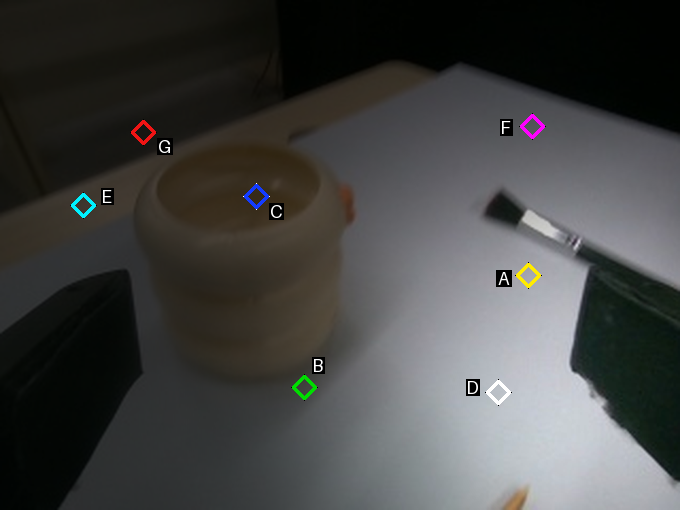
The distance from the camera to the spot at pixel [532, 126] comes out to 48.9 centimetres.
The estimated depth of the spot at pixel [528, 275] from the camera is 32.5 centimetres.
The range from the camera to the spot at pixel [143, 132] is 170.0 centimetres.
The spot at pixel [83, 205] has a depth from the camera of 38.7 centimetres.
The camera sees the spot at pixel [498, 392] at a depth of 25.6 centimetres.
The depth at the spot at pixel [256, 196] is 25.9 centimetres.
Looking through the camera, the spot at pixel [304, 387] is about 24.9 centimetres away.
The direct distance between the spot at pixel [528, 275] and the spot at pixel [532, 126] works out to 23.1 centimetres.
